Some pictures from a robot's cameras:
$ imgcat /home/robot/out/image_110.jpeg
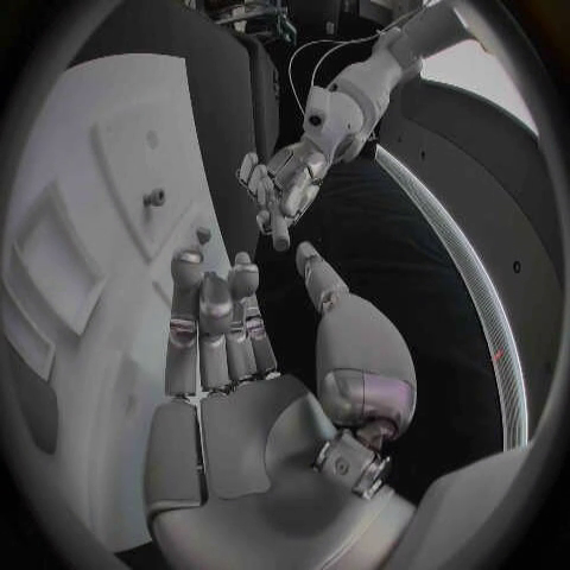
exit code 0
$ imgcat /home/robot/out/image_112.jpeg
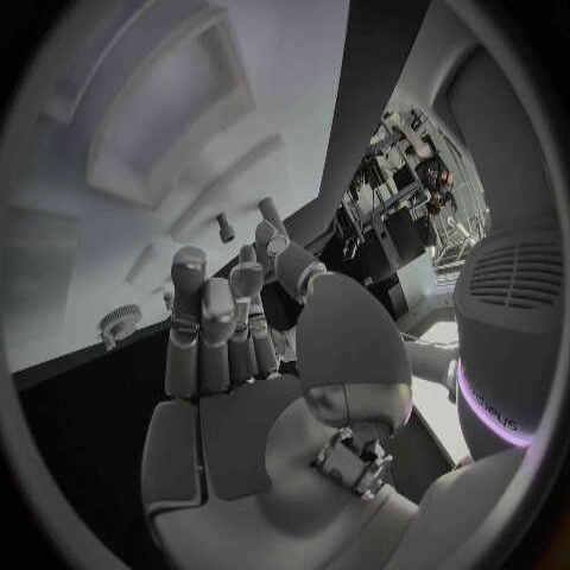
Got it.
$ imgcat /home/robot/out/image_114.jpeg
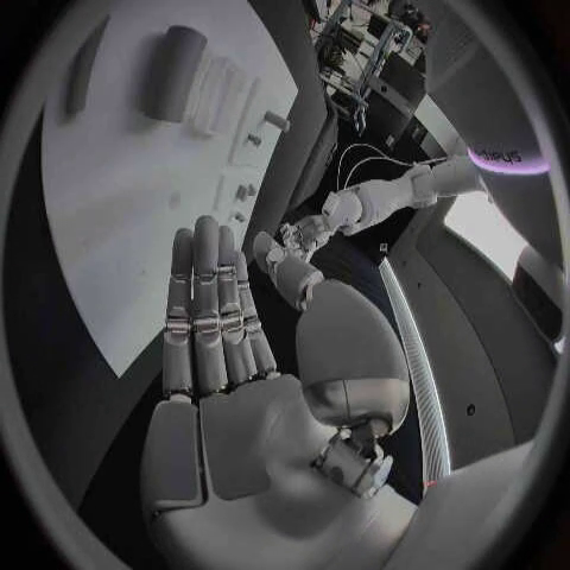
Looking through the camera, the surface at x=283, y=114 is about 10.3 inches away.
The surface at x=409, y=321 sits 64.3 inches from the camera.
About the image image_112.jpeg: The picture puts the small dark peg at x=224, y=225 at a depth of 5.1 inches.
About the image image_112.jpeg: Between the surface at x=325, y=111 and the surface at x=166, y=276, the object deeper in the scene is the surface at x=166, y=276.
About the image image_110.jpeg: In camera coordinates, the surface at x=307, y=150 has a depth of 8.7 inches.
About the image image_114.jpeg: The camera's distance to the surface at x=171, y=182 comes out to 5.5 inches.
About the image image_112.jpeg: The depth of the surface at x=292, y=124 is 3.7 inches.
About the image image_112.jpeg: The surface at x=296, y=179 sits 6.6 inches from the camera.
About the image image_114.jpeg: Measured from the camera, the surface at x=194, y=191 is 7.1 inches away.
